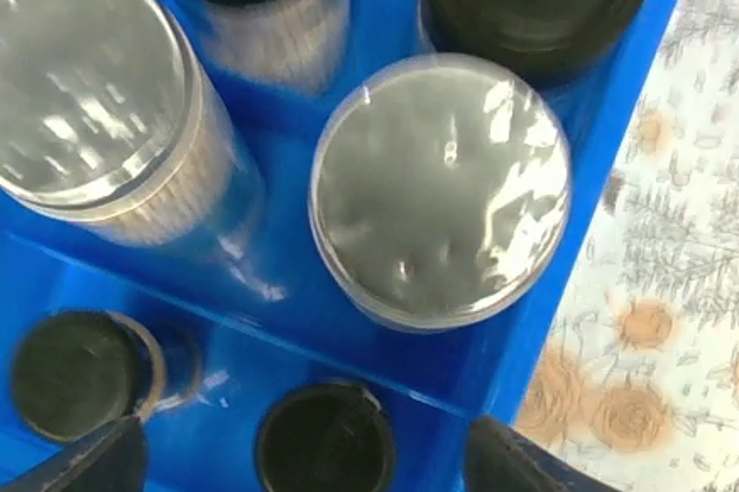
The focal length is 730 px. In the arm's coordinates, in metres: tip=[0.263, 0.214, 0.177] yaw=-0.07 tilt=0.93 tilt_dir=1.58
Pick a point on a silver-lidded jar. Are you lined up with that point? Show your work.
Silver-lidded jar: at (95, 125)
Spot straight below the gripper: (326, 412)
Gap right in the picture ≈ -0.049 m
Gap up in the picture ≈ 0.069 m
Picture right, in the arm's axes = (cos(yaw), sin(yaw)) = (cos(-0.07), sin(-0.07)) = (0.998, -0.070)
Picture up, in the arm's axes = (-sin(yaw), cos(yaw)) = (0.070, 0.998)
Move = gap right × picture right + gap up × picture up = -0.049 × (0.998, -0.070) + 0.069 × (0.070, 0.998) = (-0.044, 0.072) m
Goal = tip + move = (0.263, 0.214) + (-0.044, 0.072) = (0.219, 0.286) m
Length of the move = √((-0.044)² + 0.072²) = 0.084 m
Lined up (within 0.02 m)? 0.084 ≥ 0.02, so no
